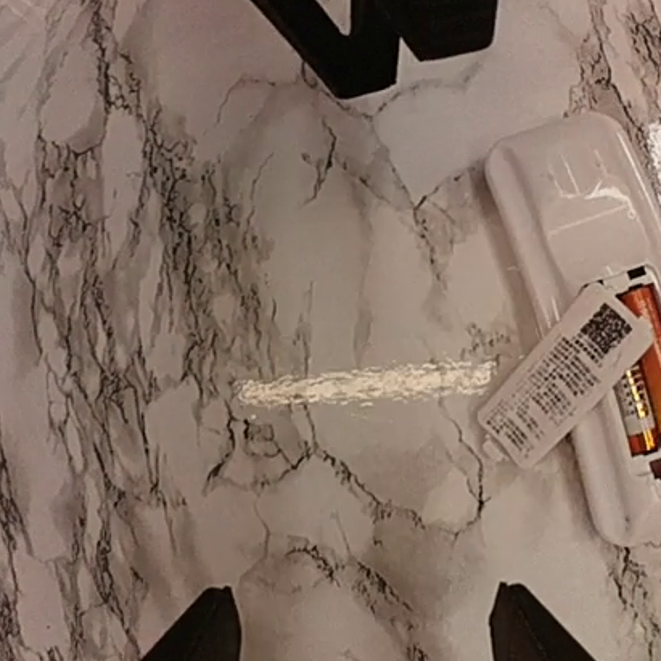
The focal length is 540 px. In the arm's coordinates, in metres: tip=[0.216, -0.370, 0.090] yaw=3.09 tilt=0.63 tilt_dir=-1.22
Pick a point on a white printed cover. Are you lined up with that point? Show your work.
White printed cover: at (562, 375)
Where the gripper would land if lowered vertically: (433, 530)
Error right in the image ≈ 0.041 m
Error up in the image ≈ 0.047 m
Image right, in the arm's axes = (cos(yaw), sin(yaw)) = (cos(3.09), sin(3.09)) = (-0.999, 0.052)
Image up, in the arm's axes = (-sin(yaw), cos(yaw)) = (-0.052, -0.999)
Move = error right × image right + error up × image up = 0.041 × (-0.999, 0.052) + 0.047 × (-0.052, -0.999) = (-0.043, -0.045) m
New position = tip + move = (0.216, -0.370) + (-0.043, -0.045) = (0.173, -0.415) m
Length of the move = √((-0.043)² + (-0.045)²) = 0.062 m
Lined up (within 0.02 m)? 0.062 ≥ 0.02, so no
